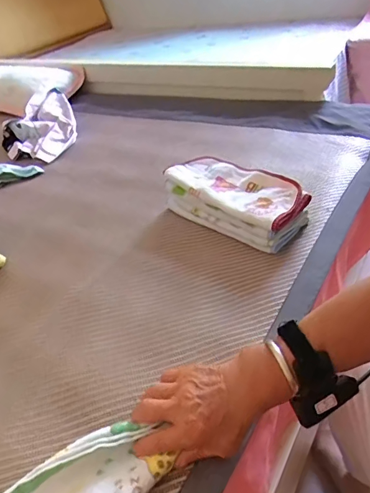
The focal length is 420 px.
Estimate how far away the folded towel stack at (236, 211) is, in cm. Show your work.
Opposite edges: (163, 171), (305, 225)
Real size ~ 26.9 cm
Size in pixels = sqrt((305 - 163)**2 + (225 - 171)**2) = 152 px
Distance from the camera = focal length * real size / size in pixels = 420 * 26.9 / 152 = 74.3 cm
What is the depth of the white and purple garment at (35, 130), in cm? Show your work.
Opposite edges: (2, 126), (77, 126)
Real size ~ 20.1 cm
Size in pixels = 77 - 2 = 75 px
Distance from the camera = focal length * real size / size in pixels = 420 * 20.1 / 75 = 112.6 cm
